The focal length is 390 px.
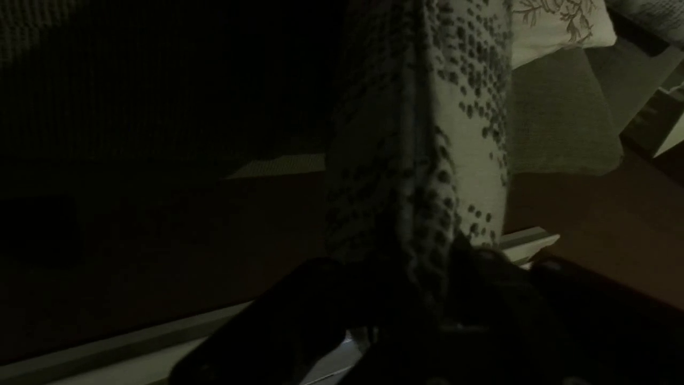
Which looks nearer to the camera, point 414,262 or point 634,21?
point 414,262

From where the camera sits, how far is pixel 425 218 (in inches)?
5.45

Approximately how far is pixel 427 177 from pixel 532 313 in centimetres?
6.2

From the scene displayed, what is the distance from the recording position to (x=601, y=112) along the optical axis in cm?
73.4

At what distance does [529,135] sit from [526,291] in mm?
618

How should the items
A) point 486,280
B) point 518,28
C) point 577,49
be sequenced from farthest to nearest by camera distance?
point 577,49, point 518,28, point 486,280

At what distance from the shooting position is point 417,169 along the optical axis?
143 millimetres

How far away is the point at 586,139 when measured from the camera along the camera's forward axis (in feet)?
2.33

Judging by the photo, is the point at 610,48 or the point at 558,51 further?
the point at 610,48

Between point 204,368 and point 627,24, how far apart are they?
1128 millimetres

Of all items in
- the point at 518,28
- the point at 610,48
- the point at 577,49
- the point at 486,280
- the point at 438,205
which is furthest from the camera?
the point at 610,48

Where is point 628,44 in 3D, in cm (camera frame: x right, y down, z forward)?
(67.6, -35.9, 93.6)

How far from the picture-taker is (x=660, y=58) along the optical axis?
96.2 cm

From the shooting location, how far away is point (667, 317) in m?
0.10

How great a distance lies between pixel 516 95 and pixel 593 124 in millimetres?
203

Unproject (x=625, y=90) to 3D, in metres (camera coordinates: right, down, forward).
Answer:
(0.758, -0.281, 1.058)

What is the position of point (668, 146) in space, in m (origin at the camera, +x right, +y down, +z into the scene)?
(1.143, -0.171, 1.384)

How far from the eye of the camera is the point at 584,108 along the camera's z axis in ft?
2.31

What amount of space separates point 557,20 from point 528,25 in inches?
3.15

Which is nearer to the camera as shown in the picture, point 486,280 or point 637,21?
point 486,280

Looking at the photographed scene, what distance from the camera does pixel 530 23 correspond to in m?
0.56

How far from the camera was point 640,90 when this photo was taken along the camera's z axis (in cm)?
104.9

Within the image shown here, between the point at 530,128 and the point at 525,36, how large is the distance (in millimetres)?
155
